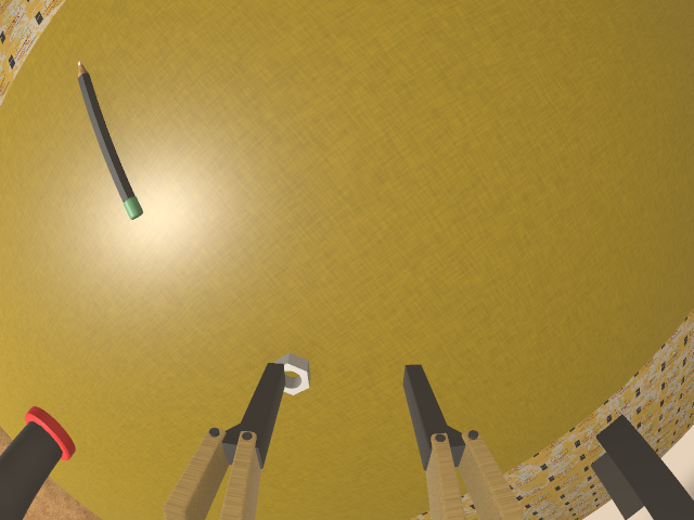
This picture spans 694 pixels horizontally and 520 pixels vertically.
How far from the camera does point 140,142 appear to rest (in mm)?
174

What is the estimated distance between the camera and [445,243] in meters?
0.198

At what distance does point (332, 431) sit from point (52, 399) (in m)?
0.352

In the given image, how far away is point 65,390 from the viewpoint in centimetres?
24.3

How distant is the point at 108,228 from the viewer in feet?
0.626

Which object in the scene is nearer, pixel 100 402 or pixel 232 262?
pixel 232 262

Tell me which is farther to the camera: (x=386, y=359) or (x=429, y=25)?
(x=386, y=359)

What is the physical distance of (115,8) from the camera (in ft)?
0.458

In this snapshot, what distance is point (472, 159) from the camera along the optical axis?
0.598 ft

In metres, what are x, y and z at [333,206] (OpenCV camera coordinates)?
(-0.008, -0.032, 0.191)

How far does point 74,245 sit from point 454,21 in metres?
0.323

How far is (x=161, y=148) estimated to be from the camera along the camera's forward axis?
17.6 centimetres

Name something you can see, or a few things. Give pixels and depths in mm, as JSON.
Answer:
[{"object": "pencil", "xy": [107, 145], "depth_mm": 165}, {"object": "nut", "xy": [299, 367], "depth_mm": 211}]

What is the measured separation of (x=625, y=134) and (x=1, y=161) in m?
0.551

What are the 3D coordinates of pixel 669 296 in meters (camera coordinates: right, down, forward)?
(0.347, 0.039, 0.218)

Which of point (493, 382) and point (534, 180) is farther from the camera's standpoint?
point (493, 382)

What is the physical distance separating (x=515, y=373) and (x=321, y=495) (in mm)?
238

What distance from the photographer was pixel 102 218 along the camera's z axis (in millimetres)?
188
